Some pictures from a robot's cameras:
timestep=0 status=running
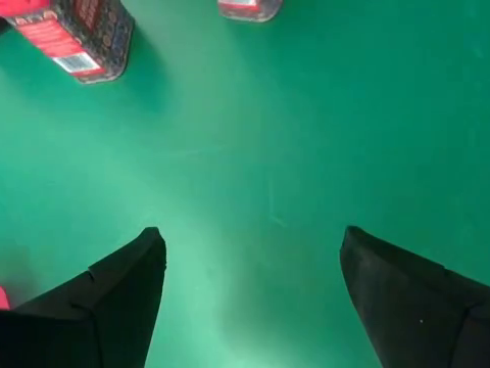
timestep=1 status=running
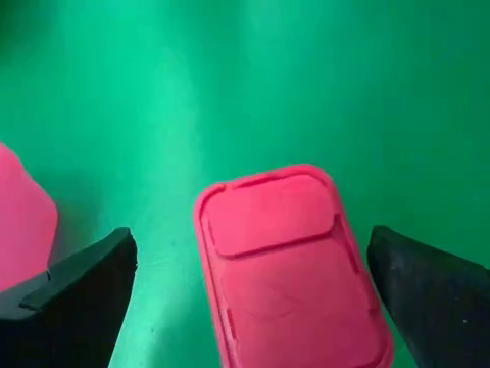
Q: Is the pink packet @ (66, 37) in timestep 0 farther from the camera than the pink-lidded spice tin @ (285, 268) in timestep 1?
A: yes
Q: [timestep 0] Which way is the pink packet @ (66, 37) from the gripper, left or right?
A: left
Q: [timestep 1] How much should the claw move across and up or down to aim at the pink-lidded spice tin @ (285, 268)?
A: 10 millimeters to the right / 3 millimeters down
